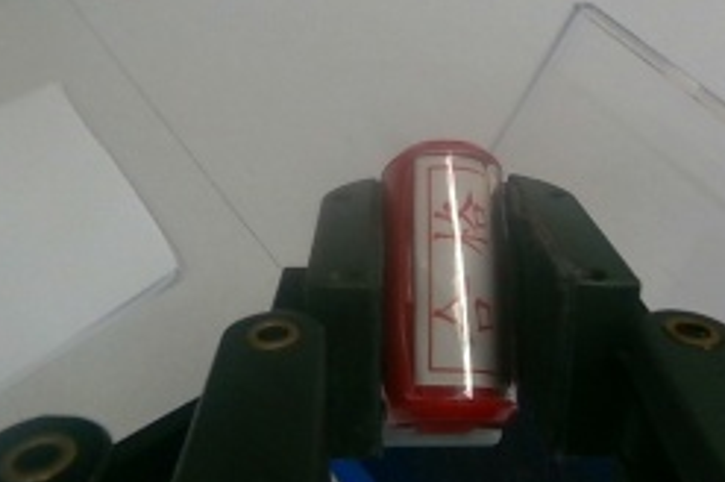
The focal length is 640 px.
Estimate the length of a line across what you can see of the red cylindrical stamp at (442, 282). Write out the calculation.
True size ≈ 4.1 cm
Edge pixels: (436, 142), (450, 429)
Size in pixels = √((450 - 436)² + (429 - 142)²) = 287 px
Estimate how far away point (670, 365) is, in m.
0.064
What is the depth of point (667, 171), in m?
0.253
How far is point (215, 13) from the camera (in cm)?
28.9
